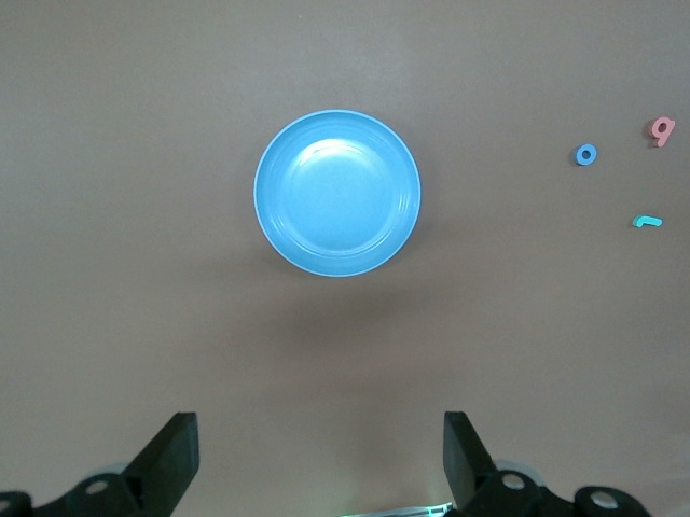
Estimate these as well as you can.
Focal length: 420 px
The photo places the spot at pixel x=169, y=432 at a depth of 13.2 cm.
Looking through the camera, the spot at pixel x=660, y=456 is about 62.9 cm away.
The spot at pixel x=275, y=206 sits 50.5 cm from the camera.
